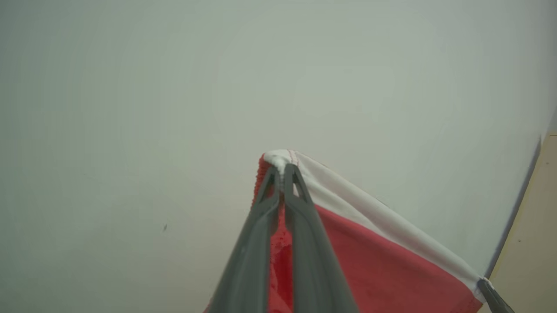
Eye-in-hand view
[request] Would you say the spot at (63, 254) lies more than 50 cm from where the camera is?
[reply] nope
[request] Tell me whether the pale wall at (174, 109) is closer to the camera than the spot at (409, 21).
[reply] yep
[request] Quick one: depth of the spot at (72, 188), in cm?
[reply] Roughly 22.5 cm from the viewpoint.
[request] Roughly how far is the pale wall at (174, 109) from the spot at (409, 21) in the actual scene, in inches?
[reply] roughly 17.8 in
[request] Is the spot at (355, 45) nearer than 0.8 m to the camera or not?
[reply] yep
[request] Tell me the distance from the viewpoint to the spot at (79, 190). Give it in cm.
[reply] 22.9 cm, roughly.
